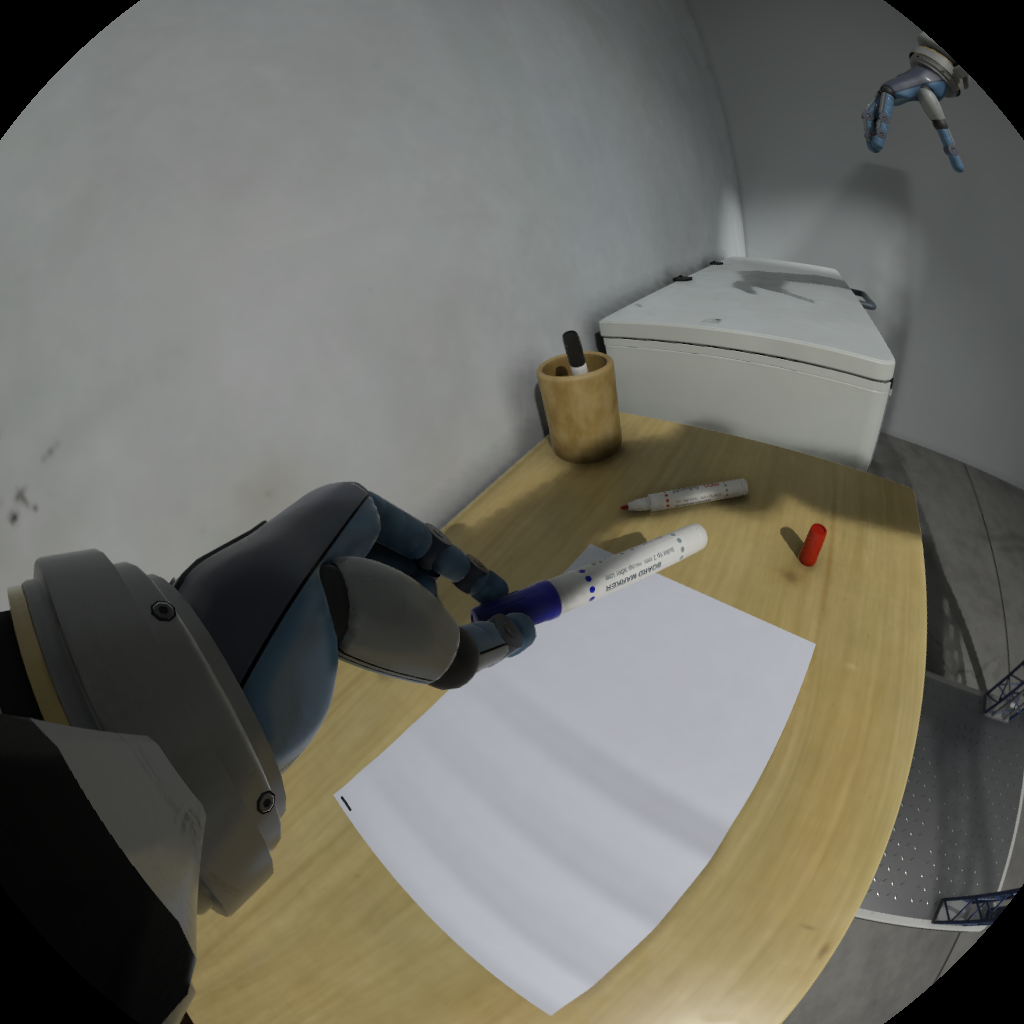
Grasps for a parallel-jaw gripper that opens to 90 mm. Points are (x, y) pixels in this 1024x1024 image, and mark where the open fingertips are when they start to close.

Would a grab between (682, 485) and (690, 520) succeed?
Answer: Yes

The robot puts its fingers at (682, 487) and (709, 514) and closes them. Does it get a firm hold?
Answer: Yes

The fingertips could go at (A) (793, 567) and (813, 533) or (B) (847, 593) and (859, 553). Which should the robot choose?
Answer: A

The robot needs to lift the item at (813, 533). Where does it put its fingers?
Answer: [[791, 545], [827, 563]]

